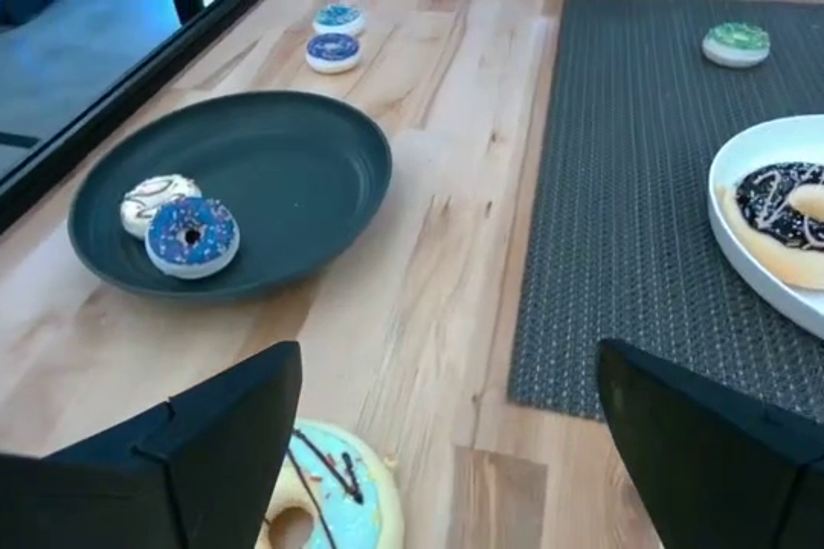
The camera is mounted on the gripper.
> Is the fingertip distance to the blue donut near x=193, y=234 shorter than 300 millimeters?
Yes
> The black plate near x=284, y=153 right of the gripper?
No
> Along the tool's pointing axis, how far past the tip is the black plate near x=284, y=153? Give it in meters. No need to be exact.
The black plate near x=284, y=153: 0.26 meters.
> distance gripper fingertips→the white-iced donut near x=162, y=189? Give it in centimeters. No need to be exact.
Looks like 26 centimeters.
